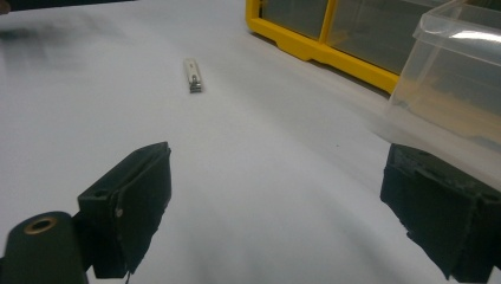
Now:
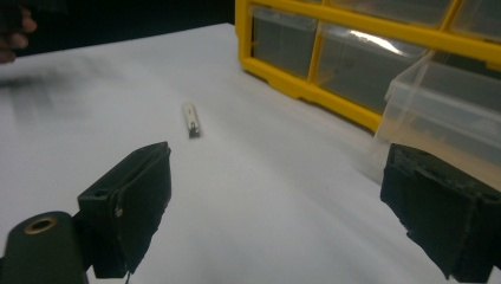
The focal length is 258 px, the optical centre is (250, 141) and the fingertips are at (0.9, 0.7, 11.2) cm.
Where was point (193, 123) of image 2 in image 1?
[195, 76]
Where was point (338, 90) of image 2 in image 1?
[353, 51]
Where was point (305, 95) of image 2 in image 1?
[316, 56]
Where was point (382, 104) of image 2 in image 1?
[401, 64]
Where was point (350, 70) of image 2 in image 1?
[366, 33]
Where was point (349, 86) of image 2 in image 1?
[365, 46]
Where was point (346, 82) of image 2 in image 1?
[362, 41]
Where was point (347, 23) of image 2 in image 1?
out of view
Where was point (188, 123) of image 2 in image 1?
[189, 77]
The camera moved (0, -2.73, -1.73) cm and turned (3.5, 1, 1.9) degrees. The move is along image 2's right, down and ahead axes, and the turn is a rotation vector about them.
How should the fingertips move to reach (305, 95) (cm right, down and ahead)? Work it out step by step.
Match in image 1: (316, 56)
Lens distortion: small
Corrected for the turn = (316, 56) rotated by (-3.5, -1, -1.9) degrees = (308, 71)
Parallax in y = 71 - 95 = -24 px
Pixels from centre = 71 - 141 = -70 px
Depth = (focal length * move down - pixels from centre * move ahead) / parallax = (258 * (-2.73) - (-70) * (-1.73)) / (-24) = (-704.34 - 121.1) / (-24) = -825.44 / (-24) = 34.4 cm
Right of the camera = (x - centre x) * depth / focal length = (305 - 250) * 34.4 / 258 = 7.3 cm
Down from the camera = (y - centre y) * depth / focal length = (95 - 141) * 34.4 / 258 = -6.1 cm
From the fingertips = (right, down, depth) - fingertips = (7.3, -6.1, 34.4) - (0.9, 0.7, 11.2) = (6.4, -6.8, 23.2) cm
Between the fingers? no
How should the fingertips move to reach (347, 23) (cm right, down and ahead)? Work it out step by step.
Match in image 1: out of view, so can't triangulate
Depth by eye ≈ 27.2 cm
Right of the camera ≈ 10.4 cm
Down from the camera ≈ -12.6 cm
From the fingertips = (right, down, depth) - fingertips = (10.4, -12.6, 27.2) - (0.9, 0.7, 11.2) = (9.5, -13.3, 16.0) cm
Between the fingers? no
